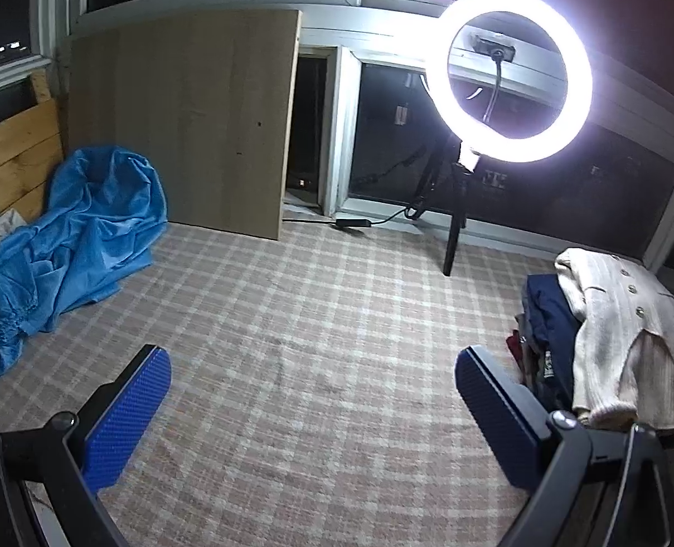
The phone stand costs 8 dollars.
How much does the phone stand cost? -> The phone stand costs 8 dollars.
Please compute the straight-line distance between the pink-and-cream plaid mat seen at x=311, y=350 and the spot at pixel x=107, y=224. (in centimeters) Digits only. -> 39.2
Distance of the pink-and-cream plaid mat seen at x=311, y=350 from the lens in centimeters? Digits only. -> 39.1
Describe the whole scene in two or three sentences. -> A plaid-covered surface stands in front of dark windows, with a lit ring light on a tripod near the glass. A crumpled blue cloth lies on the left beside a large wooden board, and a pile of clothes sits on the right. Two black gripper fingers with blue pads reach in from the bottom corners.
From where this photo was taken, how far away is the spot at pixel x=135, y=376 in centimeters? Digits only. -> 8.2
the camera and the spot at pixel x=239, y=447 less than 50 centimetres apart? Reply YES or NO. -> YES
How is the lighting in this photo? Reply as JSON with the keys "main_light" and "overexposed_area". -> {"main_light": "ring light", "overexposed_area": true}
